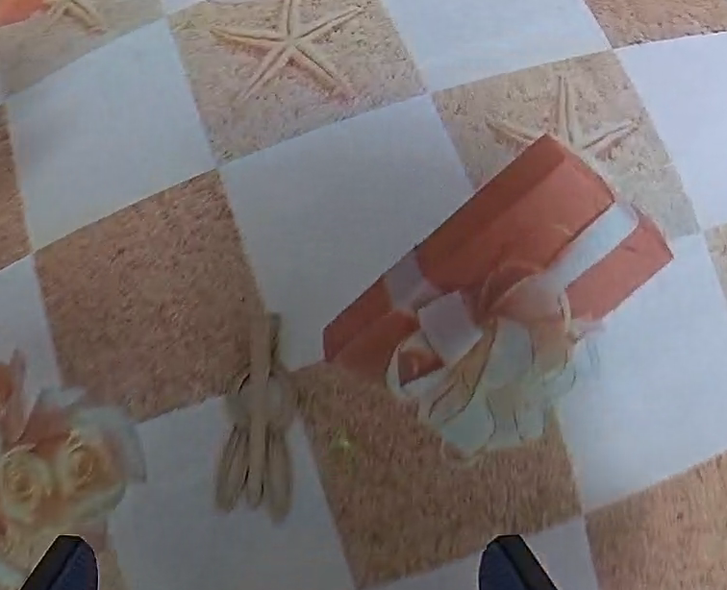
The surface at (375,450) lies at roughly 156 millimeters from the camera.
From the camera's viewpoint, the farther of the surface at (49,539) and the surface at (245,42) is the surface at (245,42).
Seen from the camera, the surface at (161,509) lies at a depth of 155 millimeters.
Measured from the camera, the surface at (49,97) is 179 millimeters away.
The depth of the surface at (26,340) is 165 millimeters.
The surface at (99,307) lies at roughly 166 millimeters from the camera.
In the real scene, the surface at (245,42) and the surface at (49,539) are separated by 171 millimeters, point to point.
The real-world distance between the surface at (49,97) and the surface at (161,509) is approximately 145 millimeters.
